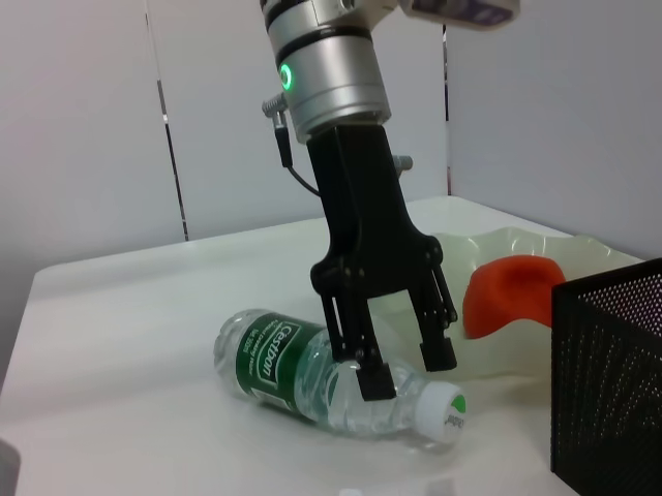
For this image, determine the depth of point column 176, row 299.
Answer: Approx. 65.6cm
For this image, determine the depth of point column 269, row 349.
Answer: Approx. 40.5cm
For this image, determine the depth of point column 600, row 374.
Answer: Approx. 29.3cm
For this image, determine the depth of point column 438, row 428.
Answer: Approx. 34.6cm
